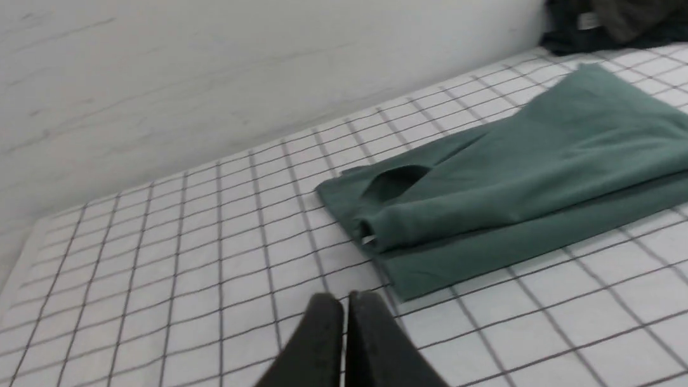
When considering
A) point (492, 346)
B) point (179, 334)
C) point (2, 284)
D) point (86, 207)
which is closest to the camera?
point (492, 346)

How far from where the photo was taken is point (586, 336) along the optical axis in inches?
14.84

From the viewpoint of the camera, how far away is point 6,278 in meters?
0.653

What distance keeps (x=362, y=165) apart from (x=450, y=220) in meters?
0.222

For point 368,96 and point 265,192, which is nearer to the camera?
point 265,192

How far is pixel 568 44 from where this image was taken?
2.531 feet

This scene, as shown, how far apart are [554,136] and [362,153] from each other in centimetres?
22.8

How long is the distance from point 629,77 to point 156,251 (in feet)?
1.879

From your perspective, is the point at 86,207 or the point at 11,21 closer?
the point at 11,21

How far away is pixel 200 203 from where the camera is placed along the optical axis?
68.6 cm

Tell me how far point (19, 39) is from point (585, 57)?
69.4cm

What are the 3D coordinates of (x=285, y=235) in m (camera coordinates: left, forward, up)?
(0.059, 0.576, -0.043)

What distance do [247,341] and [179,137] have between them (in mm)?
396

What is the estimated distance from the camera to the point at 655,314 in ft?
1.241

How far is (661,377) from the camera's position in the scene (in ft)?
1.111

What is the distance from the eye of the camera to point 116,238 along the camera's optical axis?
2.179 ft

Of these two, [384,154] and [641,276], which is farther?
[384,154]

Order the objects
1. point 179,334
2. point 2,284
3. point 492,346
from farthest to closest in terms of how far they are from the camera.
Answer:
1. point 2,284
2. point 179,334
3. point 492,346

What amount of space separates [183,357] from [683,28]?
684 millimetres

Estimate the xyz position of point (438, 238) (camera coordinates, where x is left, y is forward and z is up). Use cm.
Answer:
(-7.4, 45.1, -3.6)

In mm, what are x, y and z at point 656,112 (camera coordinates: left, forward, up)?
(-281, 524, 73)

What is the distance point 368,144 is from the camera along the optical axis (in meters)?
0.701

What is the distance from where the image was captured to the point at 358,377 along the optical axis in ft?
0.315
